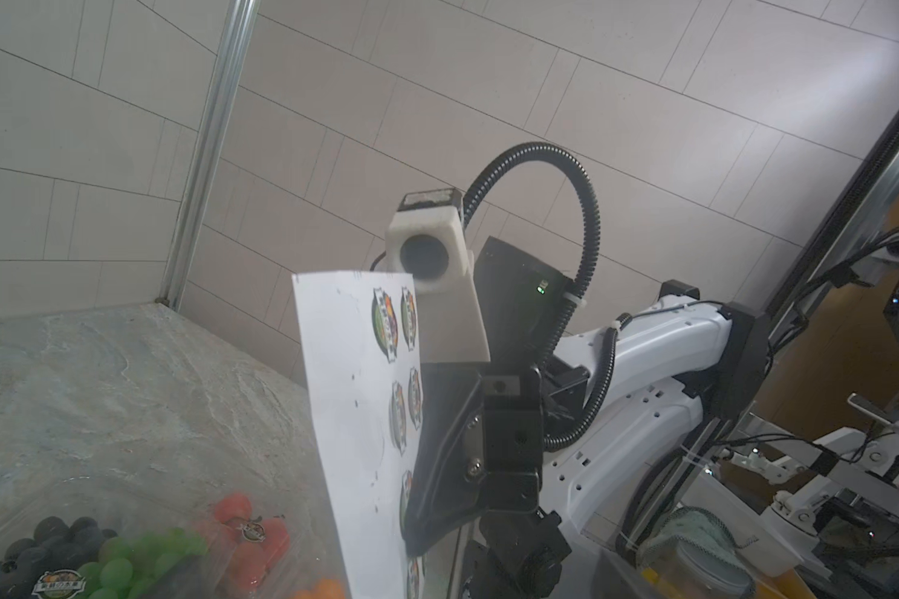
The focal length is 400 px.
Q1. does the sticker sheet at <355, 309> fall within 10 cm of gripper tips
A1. yes

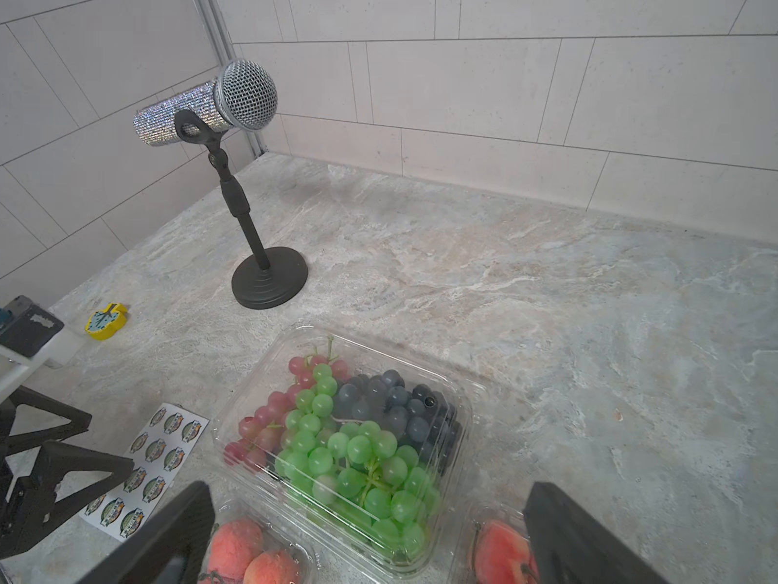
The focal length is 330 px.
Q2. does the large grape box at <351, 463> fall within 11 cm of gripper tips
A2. no

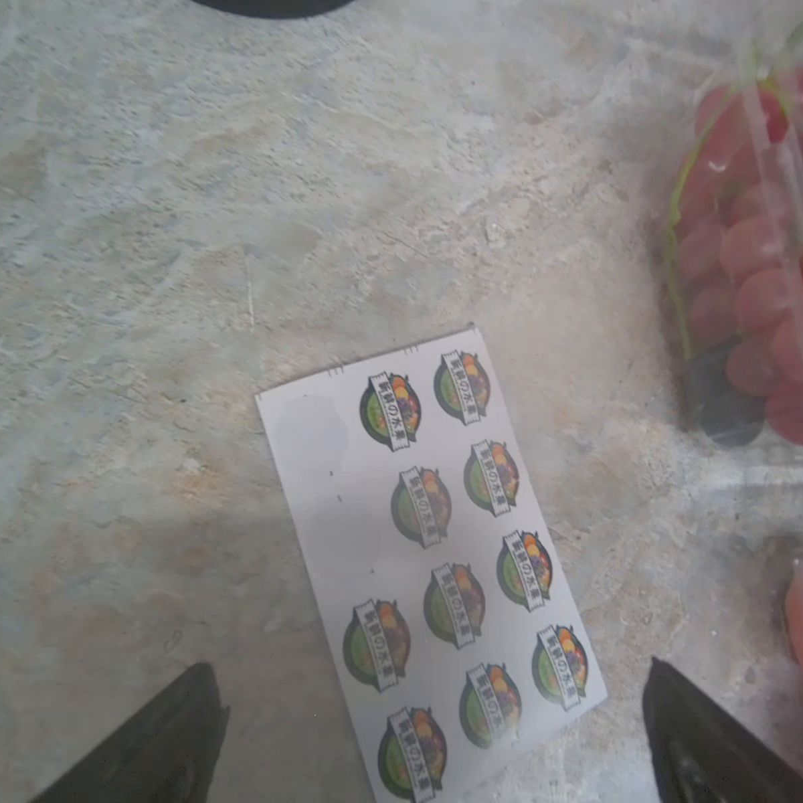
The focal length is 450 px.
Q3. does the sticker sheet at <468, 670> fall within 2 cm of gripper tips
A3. no

